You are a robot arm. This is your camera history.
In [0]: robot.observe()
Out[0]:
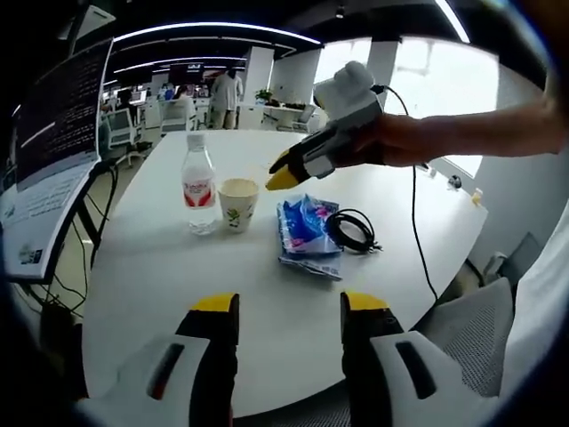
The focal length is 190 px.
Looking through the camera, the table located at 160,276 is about 22.3 cm away.
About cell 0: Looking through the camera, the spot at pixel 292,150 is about 26.9 cm away.
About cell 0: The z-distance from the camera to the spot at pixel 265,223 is 37.1 cm.
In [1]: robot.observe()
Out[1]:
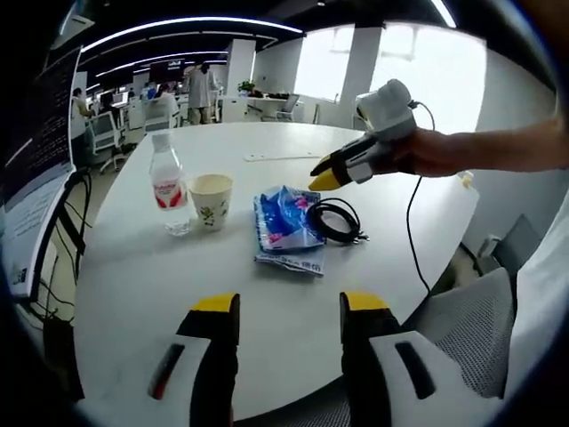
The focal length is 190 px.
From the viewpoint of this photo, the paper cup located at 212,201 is 26.8 cm away.
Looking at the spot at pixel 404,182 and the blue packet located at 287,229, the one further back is the spot at pixel 404,182.
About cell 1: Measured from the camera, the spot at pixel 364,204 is 46.2 cm away.
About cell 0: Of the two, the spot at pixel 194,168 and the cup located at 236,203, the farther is the cup located at 236,203.
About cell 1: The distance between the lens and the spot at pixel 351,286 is 26.2 cm.
